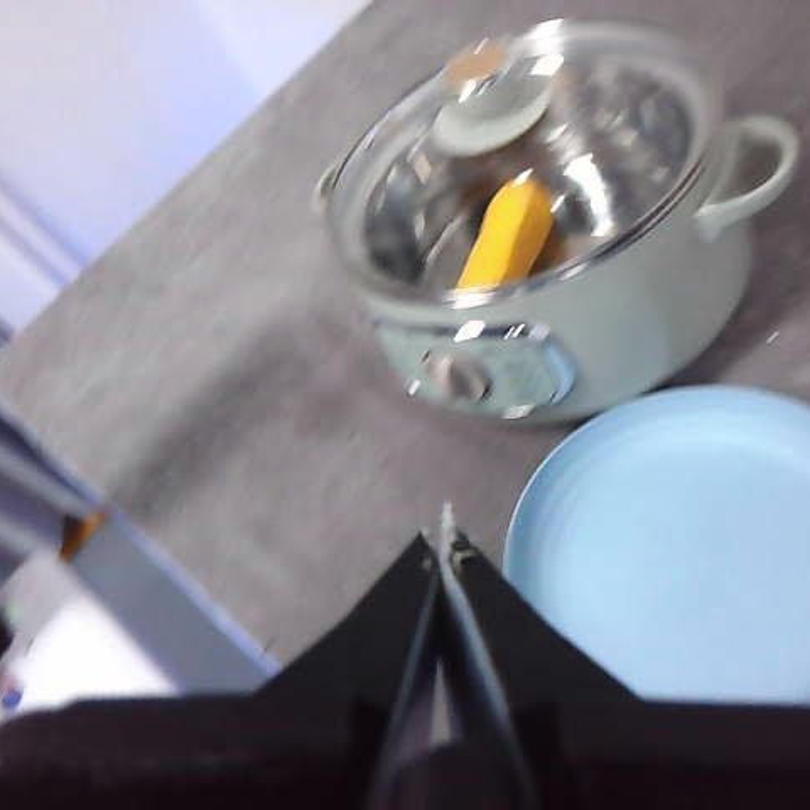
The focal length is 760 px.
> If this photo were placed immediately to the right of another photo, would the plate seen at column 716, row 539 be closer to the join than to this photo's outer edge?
no
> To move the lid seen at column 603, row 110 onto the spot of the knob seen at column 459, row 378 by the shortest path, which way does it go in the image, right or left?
left
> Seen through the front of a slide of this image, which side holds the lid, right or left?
right
